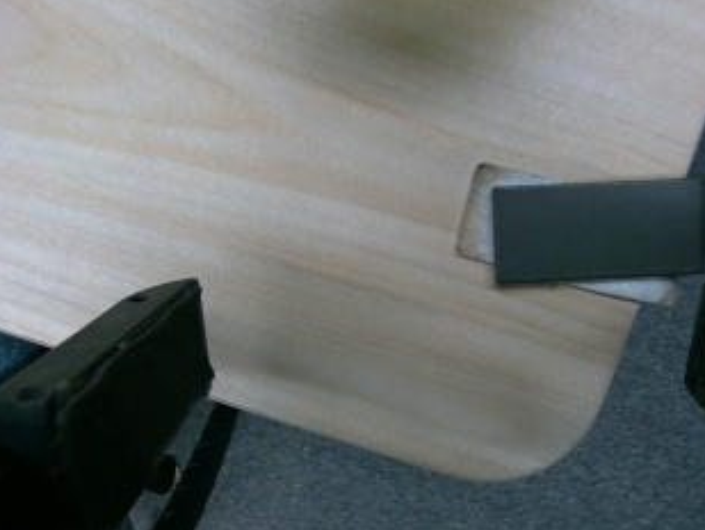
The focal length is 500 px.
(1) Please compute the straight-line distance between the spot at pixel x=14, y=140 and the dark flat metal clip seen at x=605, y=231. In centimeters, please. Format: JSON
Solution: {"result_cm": 12.5}
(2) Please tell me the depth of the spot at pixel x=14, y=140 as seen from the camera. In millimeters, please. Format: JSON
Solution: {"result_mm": 112}
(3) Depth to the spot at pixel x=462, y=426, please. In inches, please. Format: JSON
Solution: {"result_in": 4.2}
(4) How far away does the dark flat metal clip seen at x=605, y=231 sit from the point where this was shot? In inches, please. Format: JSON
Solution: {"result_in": 3.8}
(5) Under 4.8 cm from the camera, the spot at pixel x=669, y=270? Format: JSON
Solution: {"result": false}
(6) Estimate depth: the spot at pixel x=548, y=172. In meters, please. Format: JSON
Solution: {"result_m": 0.101}
